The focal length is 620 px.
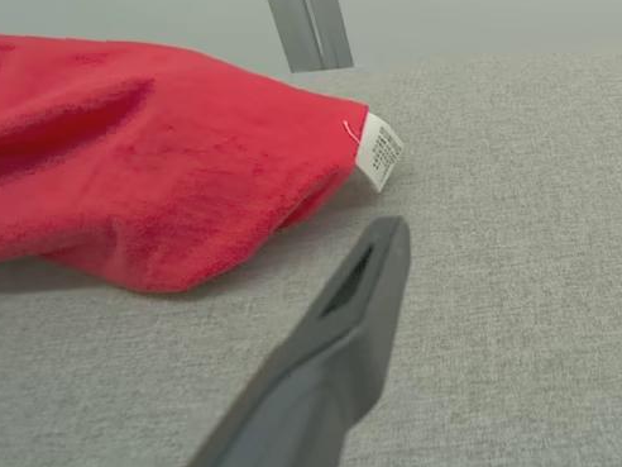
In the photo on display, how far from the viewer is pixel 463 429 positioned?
192 millimetres

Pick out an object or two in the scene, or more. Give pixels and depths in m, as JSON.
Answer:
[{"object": "small white tag", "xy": [381, 149], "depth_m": 0.271}]

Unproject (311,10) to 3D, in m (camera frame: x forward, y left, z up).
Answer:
(0.718, 0.000, 0.249)

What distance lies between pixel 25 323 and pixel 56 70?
0.100 meters

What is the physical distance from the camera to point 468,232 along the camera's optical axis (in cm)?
25.5

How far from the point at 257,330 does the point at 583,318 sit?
117 mm

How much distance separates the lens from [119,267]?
10.50 inches

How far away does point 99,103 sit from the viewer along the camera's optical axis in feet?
0.856

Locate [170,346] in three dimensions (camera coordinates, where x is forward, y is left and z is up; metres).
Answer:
(0.252, 0.047, -0.040)

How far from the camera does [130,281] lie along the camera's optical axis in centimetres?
26.9

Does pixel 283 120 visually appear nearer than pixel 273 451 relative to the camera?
No

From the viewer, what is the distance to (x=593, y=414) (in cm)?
18.1

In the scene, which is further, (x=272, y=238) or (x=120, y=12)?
(x=120, y=12)

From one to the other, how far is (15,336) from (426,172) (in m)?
0.173

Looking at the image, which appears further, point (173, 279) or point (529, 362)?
point (173, 279)

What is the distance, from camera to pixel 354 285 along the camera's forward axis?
97 mm

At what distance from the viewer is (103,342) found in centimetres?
26.2

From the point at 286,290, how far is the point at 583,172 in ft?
0.459
